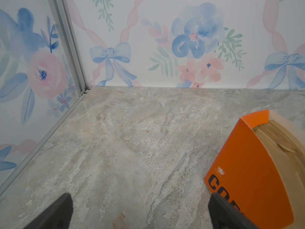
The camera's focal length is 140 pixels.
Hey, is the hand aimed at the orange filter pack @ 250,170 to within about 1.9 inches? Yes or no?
no
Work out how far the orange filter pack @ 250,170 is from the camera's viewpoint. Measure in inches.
5.7
